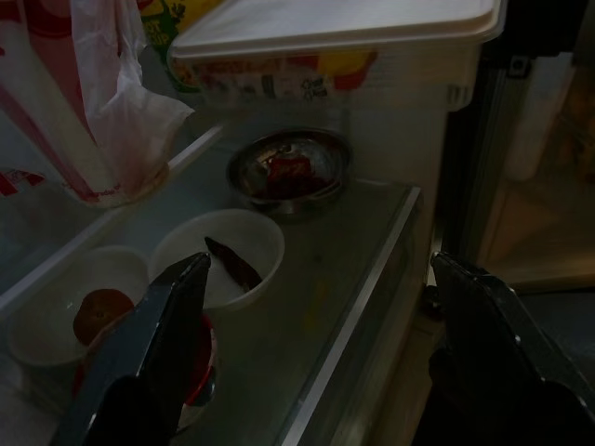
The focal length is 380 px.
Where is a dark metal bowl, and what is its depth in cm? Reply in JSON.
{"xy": [327, 152], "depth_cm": 55.4}
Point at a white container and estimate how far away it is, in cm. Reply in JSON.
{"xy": [350, 53], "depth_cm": 23.4}
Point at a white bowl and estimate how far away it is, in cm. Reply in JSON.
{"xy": [246, 231], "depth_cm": 49.4}
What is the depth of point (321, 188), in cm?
53.3
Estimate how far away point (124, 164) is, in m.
0.237
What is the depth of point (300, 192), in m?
0.540
